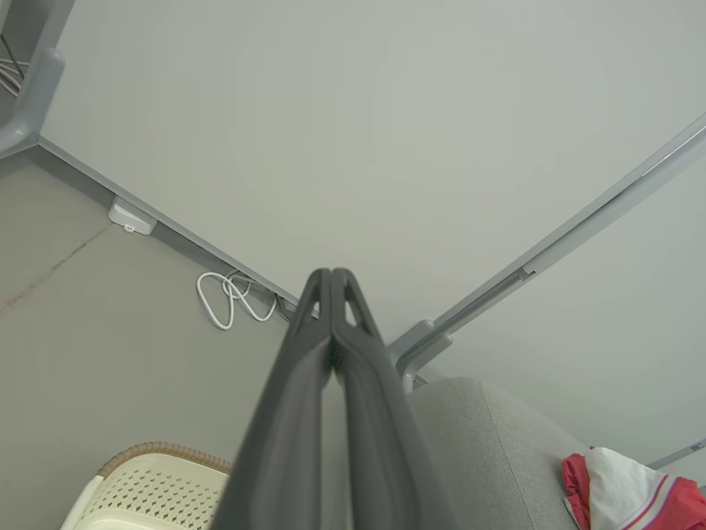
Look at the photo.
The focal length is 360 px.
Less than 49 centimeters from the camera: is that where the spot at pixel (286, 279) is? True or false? False
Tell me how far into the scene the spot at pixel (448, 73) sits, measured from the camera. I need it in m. 0.611 meters, roughly.
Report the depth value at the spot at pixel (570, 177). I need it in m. 0.723 meters, roughly.
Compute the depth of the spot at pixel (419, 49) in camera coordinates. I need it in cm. Estimated at 58.9 centimeters.
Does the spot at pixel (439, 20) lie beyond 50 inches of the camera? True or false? False
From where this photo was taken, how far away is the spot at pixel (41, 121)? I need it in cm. Close to 62.2 centimeters.
